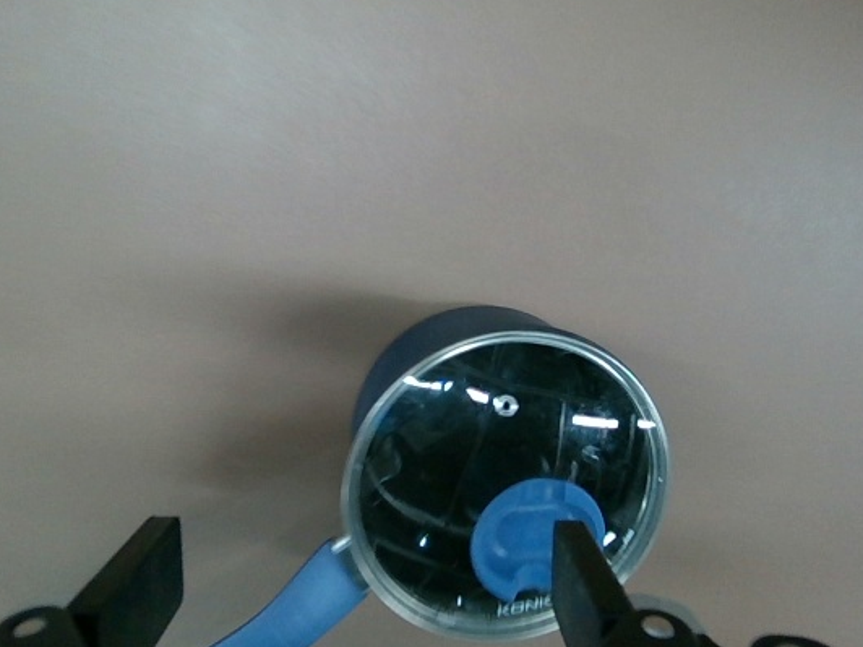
Would a small rightward shift of the gripper, as seen by the wrist camera, take it away from or toward the handle? Format: JSON Answer: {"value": "away from"}
Which way do you tap the handle, right or left in this view, to open the gap between it and the knob? Format: JSON Answer: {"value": "left"}
Which way should the gripper move sideways to back away from the knob, left or right, from the camera's view? Format: JSON Answer: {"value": "left"}
